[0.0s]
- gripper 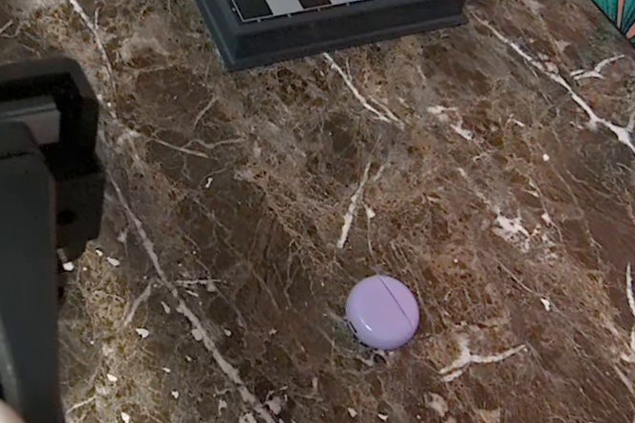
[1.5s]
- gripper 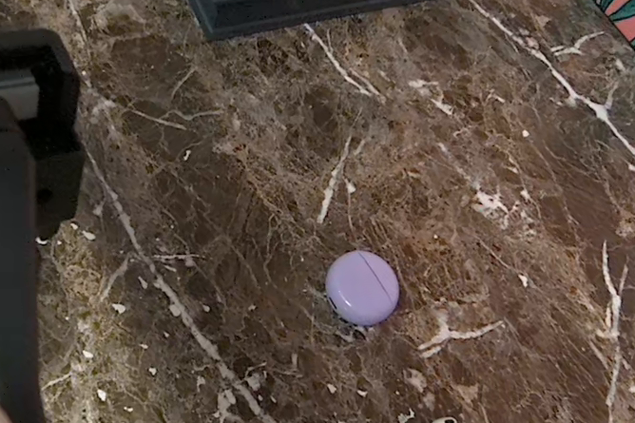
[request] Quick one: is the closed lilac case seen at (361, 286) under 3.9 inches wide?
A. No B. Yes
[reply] B. Yes
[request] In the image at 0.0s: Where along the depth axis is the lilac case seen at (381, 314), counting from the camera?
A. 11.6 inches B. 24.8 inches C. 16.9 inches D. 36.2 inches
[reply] C. 16.9 inches
